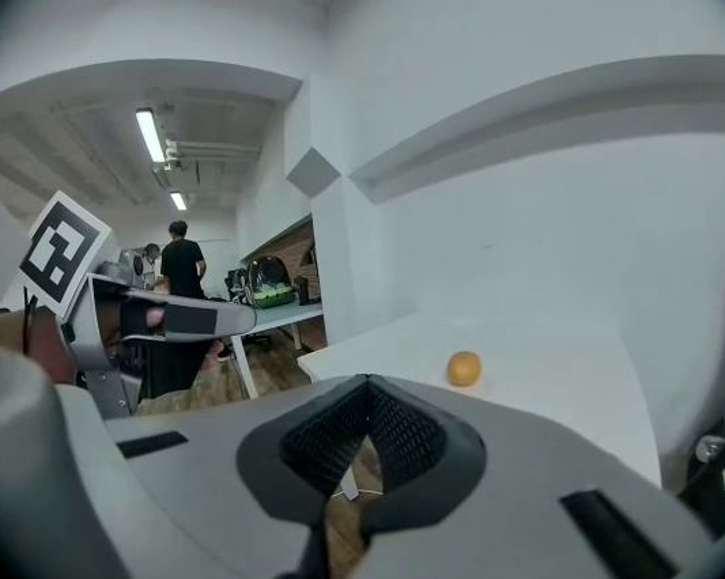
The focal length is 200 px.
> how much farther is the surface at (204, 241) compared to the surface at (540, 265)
about 389.3 cm
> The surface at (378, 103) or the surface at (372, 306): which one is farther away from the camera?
the surface at (372, 306)
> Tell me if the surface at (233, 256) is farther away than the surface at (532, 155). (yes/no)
yes
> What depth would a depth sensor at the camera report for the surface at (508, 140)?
about 49.3 cm
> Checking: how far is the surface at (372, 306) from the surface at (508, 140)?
about 94.6 cm
